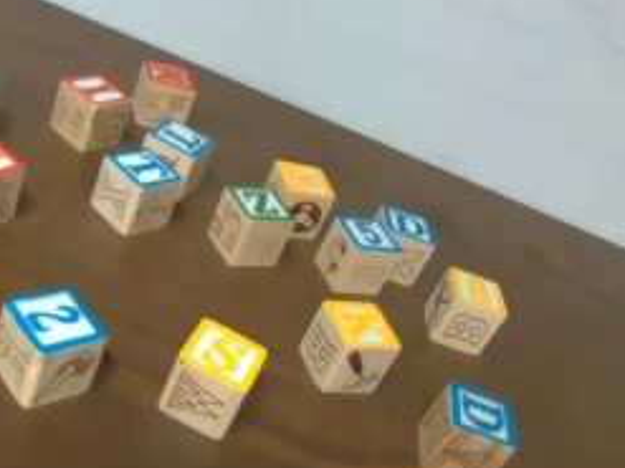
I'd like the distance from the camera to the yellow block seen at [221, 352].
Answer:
32 cm.
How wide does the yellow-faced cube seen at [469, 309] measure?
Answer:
4 cm.
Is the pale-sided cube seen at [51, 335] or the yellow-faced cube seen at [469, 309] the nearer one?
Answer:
The pale-sided cube.
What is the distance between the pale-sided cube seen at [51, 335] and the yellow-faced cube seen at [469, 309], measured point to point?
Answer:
23 cm.
